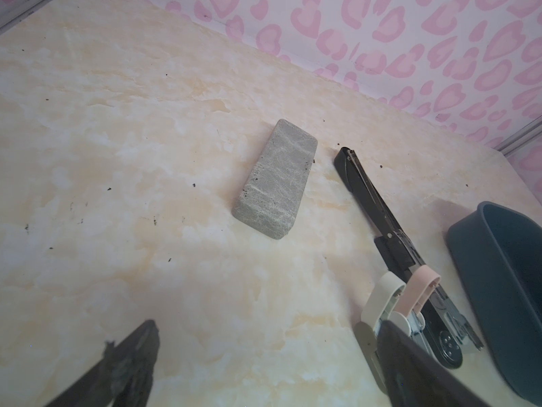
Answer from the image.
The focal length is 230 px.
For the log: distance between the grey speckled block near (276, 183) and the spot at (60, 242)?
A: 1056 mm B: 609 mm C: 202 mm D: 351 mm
C

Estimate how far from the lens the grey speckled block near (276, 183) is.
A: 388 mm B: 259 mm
B

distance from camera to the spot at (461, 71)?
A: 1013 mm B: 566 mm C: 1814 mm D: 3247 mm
B

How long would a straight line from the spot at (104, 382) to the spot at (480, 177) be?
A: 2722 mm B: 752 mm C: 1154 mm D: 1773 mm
B

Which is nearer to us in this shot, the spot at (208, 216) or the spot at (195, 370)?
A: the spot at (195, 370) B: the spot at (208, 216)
A

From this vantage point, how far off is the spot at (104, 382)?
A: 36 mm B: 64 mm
B

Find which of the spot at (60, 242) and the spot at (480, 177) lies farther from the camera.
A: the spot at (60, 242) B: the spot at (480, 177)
B

